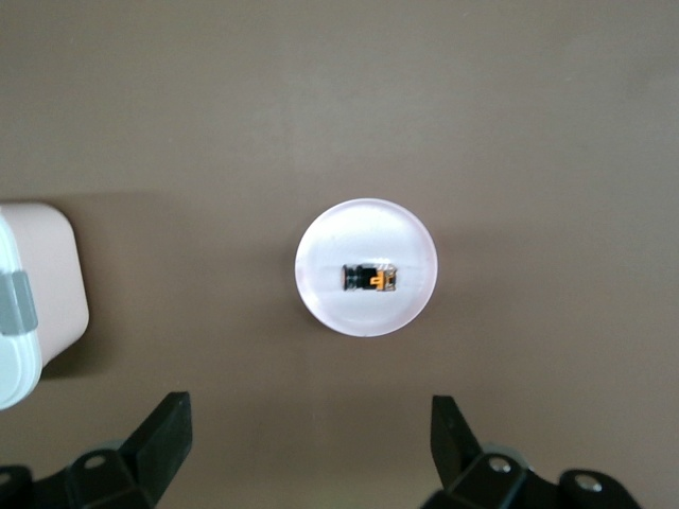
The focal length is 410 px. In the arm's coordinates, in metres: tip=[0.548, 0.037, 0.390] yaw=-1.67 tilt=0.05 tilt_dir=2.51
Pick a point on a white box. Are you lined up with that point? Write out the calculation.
White box: pixel (44, 304)
Spot straight below the gripper: (339, 253)
Gap right in the picture ≈ -0.332 m
Gap up in the picture ≈ -0.040 m
Picture right, in the arm's axes = (cos(yaw), sin(yaw)) = (cos(-1.67), sin(-1.67)) = (-0.099, -0.995)
Picture up, in the arm's axes = (-sin(yaw), cos(yaw)) = (0.995, -0.099)
Move = gap right × picture right + gap up × picture up = -0.332 × (-0.099, -0.995) + (-0.040) × (0.995, -0.099) = (-0.007, 0.334) m
New position = tip + move = (0.548, 0.037) + (-0.007, 0.334) = (0.541, 0.371) m
Distance to move = √((-0.007)² + 0.334²) = 0.334 m
Lined up (within 0.02 m)? 0.334 ≥ 0.02, so no
